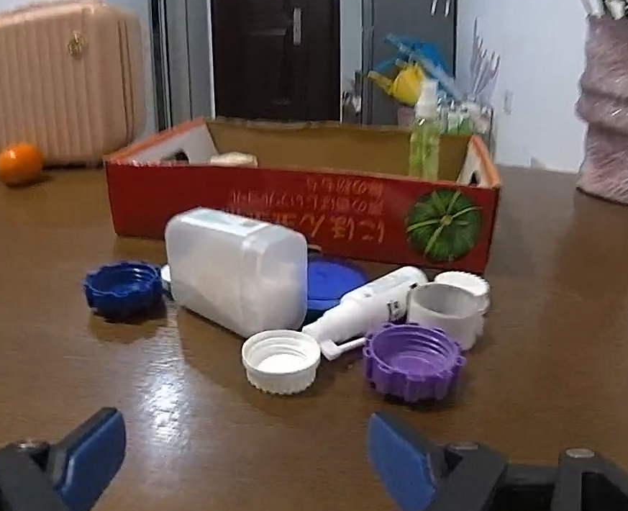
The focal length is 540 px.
### Give the depth of the white bottle located at x=362, y=311 relative to the camera.
A. 12.3 in B. 17.6 in
A. 12.3 in

### Less than 3.3 in between the lens and the spot at x=399, y=439?
A. No B. Yes
A. No

### Quick one: the spot at x=418, y=59 or the spot at x=172, y=75, which is farther out from the camera?
A. the spot at x=418, y=59 B. the spot at x=172, y=75
B. the spot at x=172, y=75

### What's the distance to the spot at x=14, y=431 from the camera position?
A. 9.0 in B. 24.6 in C. 14.9 in
A. 9.0 in

### Which is farther from the spot the photo was taken from, the spot at x=398, y=32 or the spot at x=573, y=317?
A. the spot at x=398, y=32 B. the spot at x=573, y=317
A. the spot at x=398, y=32

### How far apart are the white bottle located at x=362, y=311 and the spot at x=398, y=32 in real space, point to point?
A. 238.0 in B. 119.4 in C. 59.8 in
B. 119.4 in

### Guess how far the spot at x=119, y=213 is from the lens.
A. 18.0 in B. 9.0 in C. 2.2 in D. 4.5 in
A. 18.0 in

### Estimate how far the spot at x=172, y=75 lies from the spot at x=418, y=59 in the physical scene.
A. 85.1 in B. 43.7 in
A. 85.1 in

